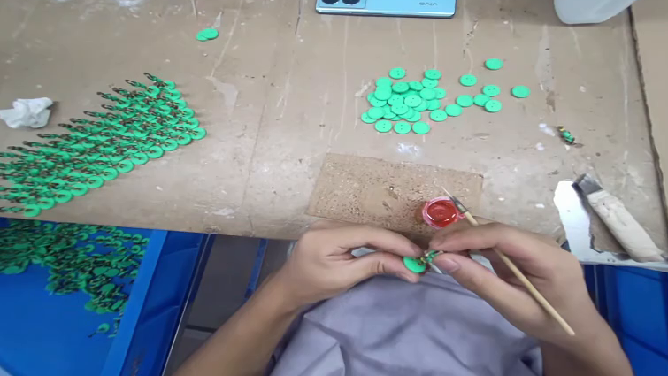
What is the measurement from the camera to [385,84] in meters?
0.29

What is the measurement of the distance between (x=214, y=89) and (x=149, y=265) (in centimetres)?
32.8

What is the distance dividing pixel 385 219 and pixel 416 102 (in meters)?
0.16

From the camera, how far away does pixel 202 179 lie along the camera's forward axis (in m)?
0.31

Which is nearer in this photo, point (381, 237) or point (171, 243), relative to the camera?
point (381, 237)

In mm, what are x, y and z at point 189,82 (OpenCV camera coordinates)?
(-167, -163, 316)

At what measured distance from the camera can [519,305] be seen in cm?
17.8

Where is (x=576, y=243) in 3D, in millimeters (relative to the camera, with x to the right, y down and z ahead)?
(231, 69, 266)

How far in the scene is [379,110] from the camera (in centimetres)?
28.5

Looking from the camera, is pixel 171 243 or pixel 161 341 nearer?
pixel 171 243

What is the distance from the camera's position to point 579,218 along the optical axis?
0.871ft

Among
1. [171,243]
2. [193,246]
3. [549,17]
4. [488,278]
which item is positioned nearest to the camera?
[488,278]

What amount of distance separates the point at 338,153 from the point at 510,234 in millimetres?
180

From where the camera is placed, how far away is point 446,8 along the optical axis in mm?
275

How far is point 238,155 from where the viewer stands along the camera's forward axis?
1.006 ft

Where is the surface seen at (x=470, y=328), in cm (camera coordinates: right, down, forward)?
(15.5, 20.6, 34.0)

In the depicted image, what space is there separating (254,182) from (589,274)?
58.4 centimetres

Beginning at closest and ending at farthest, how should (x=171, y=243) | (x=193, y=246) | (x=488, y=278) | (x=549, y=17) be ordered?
(x=488, y=278) < (x=549, y=17) < (x=171, y=243) < (x=193, y=246)

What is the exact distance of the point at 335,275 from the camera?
0.22 metres

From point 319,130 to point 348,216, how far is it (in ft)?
0.40

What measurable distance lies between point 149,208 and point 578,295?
371 millimetres

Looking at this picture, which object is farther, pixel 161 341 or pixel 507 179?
pixel 161 341

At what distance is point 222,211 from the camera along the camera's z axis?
0.31 metres
